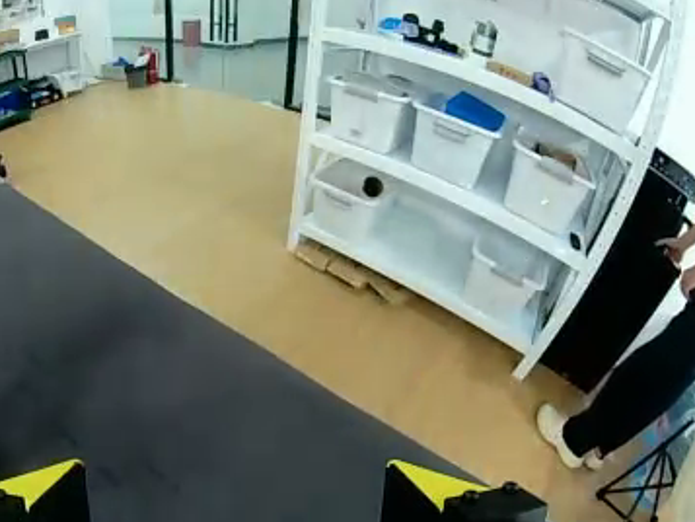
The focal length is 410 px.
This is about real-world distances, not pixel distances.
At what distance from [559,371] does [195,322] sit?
5.192ft

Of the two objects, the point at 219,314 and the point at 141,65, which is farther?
the point at 141,65

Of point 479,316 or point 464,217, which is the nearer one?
point 479,316

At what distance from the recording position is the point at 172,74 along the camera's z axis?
356.2 cm

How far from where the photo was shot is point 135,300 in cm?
46.2

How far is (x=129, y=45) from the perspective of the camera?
348.0cm

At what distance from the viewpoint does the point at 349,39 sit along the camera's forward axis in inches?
48.95

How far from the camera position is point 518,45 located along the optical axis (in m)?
1.346

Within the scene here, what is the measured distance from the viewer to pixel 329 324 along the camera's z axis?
149.4 centimetres

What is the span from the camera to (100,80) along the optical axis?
3.510 metres

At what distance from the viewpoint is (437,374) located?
140.5 centimetres

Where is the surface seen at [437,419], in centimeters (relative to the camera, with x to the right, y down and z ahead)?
(31.1, 49.9, 125.7)

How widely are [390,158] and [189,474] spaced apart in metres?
1.232

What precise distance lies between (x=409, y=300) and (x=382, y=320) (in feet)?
0.611

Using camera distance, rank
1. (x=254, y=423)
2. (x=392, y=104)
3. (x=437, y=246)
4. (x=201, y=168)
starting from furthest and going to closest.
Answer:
(x=201, y=168)
(x=437, y=246)
(x=392, y=104)
(x=254, y=423)

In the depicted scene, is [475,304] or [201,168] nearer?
[475,304]

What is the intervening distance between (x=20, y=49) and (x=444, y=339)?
3.852 meters

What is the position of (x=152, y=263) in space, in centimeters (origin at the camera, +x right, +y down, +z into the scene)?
(-79.0, -0.2, 155.8)

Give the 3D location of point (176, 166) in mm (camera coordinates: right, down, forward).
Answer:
(-969, -581, 2228)

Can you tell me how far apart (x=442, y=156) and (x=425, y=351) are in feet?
2.260

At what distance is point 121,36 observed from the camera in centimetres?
343.1

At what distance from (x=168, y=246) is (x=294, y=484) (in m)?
1.539

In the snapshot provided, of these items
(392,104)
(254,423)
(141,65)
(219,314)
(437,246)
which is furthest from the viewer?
(141,65)
